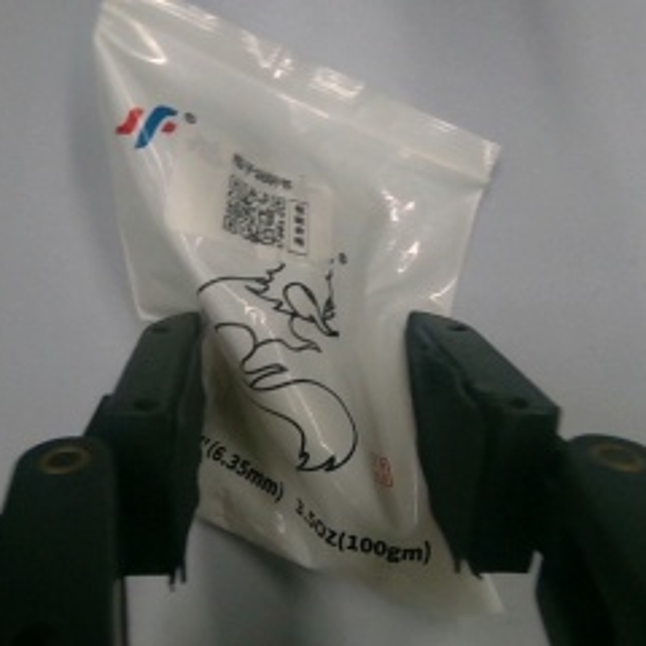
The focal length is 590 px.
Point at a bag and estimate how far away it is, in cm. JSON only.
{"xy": [294, 324], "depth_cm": 8.7}
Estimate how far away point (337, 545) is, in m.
0.090
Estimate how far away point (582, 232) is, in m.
0.112
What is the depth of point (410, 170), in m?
0.096
